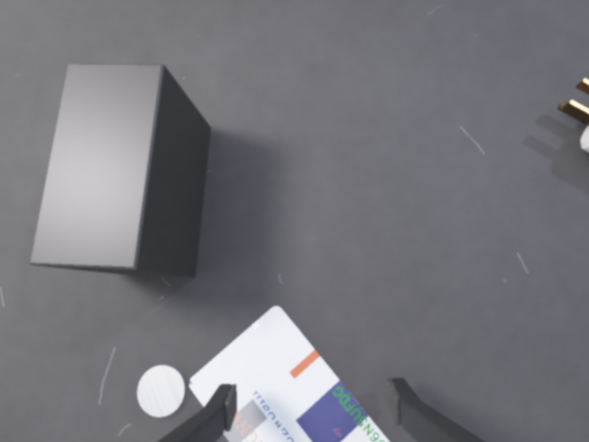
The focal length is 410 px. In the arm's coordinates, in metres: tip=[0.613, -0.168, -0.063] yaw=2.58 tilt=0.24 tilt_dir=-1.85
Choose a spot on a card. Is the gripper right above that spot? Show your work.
Card: pixel (287, 395)
Spot straight below the gripper: (314, 385)
Error right in the picture: about -0.012 m
Error up in the picture: about -0.004 m
Picture right, in the arm's axes = (cos(yaw), sin(yaw)) = (cos(2.58), sin(2.58)) = (-0.846, 0.533)
Picture up, in the arm's axes = (-sin(yaw), cos(yaw)) = (-0.533, -0.846)
Move = error right * picture right + error up * picture up = -0.012 * (-0.846, 0.533) + (-0.004) * (-0.533, -0.846) = (0.012, -0.003) m
Target = tip + move = (0.613, -0.168) + (0.012, -0.003) = (0.625, -0.171) m
Length of the move = sqrt(0.012^2 + (-0.003)^2) = 0.012 m
Lined up (within 0.02 m)? 0.012 < 0.02, so yes
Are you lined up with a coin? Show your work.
Coin: pixel (161, 391)
Spot straight below the gripper: (314, 385)
Error right in the picture: about -0.069 m
Error up in the picture: about -0.001 m
Picture right, in the arm's axes = (cos(yaw), sin(yaw)) = (cos(2.58), sin(2.58)) = (-0.846, 0.533)
Picture up, in the arm's axes = (-sin(yaw), cos(yaw)) = (-0.533, -0.846)
Move = error right * picture right + error up * picture up = -0.069 * (-0.846, 0.533) + (-0.001) * (-0.533, -0.846) = (0.059, -0.036) m
Target = tip + move = (0.613, -0.168) + (0.059, -0.036) = (0.672, -0.204) m
Length of the move = sqrt(0.059^2 + (-0.036)^2) = 0.069 m
Lined up (within 0.02 m)? 0.069 >= 0.02, so no
